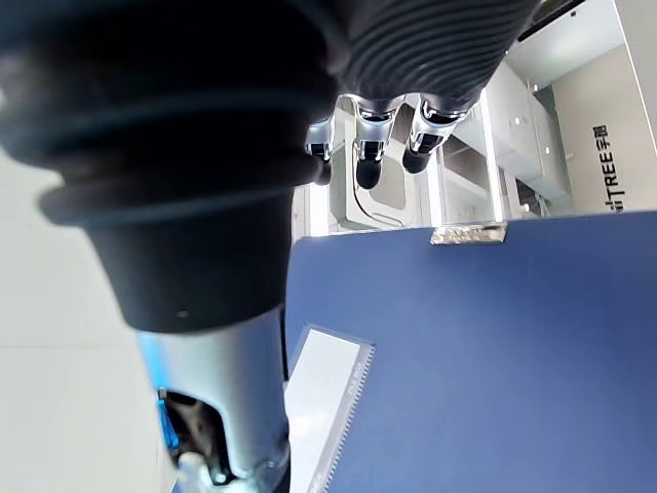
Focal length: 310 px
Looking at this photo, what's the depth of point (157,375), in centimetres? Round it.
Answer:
Its depth is about 7 cm.
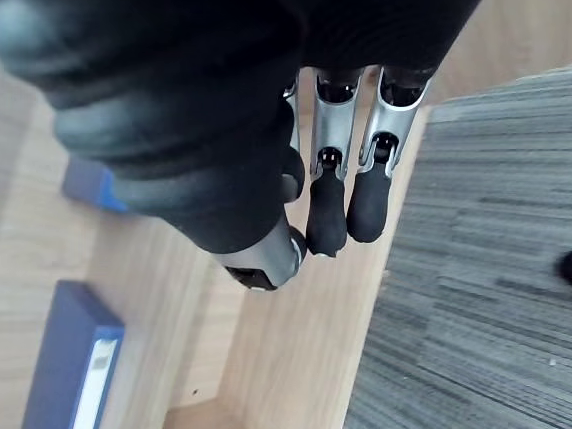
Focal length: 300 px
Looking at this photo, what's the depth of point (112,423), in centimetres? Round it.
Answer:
Its depth is about 42 cm.
